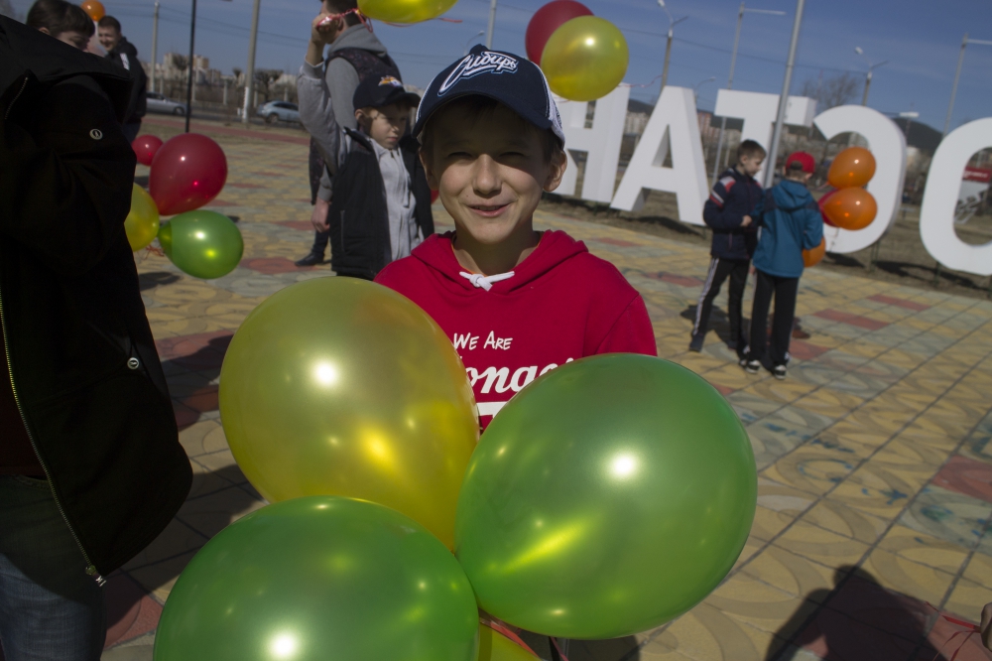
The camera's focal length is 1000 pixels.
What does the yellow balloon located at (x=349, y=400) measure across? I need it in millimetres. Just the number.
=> 275
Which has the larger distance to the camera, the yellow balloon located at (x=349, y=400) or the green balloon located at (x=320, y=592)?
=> yellow balloon
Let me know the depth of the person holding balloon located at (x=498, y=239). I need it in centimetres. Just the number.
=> 122.8
